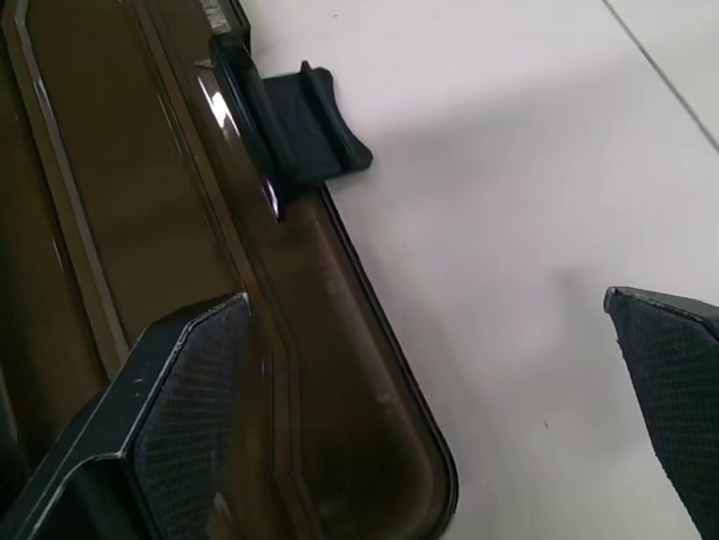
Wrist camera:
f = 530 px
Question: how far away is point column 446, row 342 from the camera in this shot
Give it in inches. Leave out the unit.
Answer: 5.1

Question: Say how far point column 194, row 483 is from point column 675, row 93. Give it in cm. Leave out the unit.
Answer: 19.6

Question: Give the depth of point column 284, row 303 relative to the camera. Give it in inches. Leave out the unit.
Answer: 4.8

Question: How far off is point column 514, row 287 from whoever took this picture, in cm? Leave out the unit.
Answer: 13.9

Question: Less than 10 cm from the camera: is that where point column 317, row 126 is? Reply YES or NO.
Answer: NO

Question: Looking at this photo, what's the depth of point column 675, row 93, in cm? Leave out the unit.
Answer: 18.2

